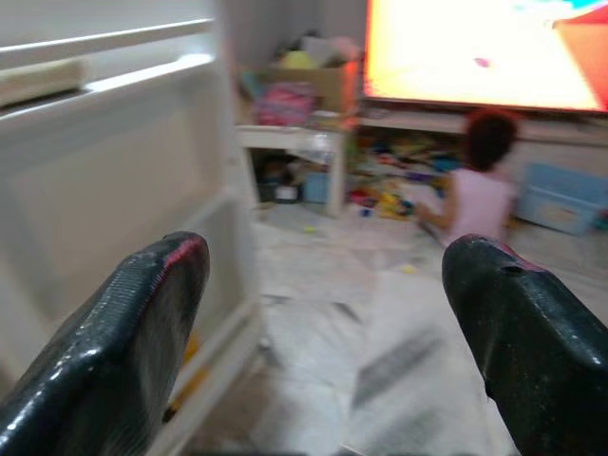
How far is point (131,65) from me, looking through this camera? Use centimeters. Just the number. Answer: 43.3
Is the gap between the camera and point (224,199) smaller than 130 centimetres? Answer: Yes.
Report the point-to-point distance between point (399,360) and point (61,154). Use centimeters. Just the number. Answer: 94.7
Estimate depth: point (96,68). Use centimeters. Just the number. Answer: 40.1
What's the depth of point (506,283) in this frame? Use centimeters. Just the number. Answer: 7.5
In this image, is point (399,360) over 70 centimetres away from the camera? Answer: Yes.
